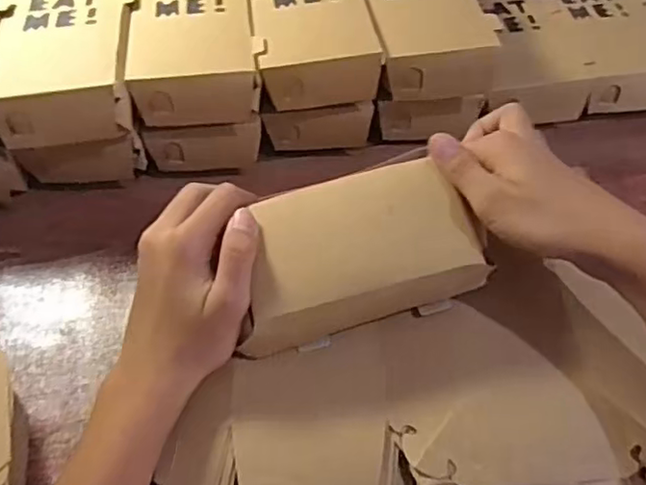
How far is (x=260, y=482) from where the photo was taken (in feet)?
1.157

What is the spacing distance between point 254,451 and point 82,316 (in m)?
0.166

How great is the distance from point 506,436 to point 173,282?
0.208 m

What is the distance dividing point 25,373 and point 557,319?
1.113 ft

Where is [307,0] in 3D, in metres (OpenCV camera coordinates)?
(-0.012, -0.195, 0.479)

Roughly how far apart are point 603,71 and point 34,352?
1.607 feet

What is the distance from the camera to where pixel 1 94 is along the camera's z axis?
406 millimetres

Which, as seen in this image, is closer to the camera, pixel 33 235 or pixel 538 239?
pixel 538 239

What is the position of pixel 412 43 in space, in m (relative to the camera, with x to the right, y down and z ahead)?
(0.067, -0.148, 0.446)

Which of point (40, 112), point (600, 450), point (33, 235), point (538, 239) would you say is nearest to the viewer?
point (538, 239)

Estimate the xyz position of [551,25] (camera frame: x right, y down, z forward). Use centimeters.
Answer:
(20.8, -19.8, 54.3)

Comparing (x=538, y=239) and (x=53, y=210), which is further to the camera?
(x=53, y=210)

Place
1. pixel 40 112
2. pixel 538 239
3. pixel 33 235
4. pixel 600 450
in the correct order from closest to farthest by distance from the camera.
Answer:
pixel 538 239 < pixel 600 450 < pixel 40 112 < pixel 33 235

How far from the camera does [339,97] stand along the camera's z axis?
0.464 m

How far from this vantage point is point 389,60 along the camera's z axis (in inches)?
17.39

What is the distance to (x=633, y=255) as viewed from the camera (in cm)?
29.9

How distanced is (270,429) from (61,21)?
333 mm

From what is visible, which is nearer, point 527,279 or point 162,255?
point 162,255

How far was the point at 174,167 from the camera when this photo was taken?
1.586 feet

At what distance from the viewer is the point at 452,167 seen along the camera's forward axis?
0.363 meters

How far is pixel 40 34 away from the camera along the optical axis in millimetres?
443

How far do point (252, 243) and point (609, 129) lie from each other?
36.0 cm

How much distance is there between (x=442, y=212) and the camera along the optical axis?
0.366m
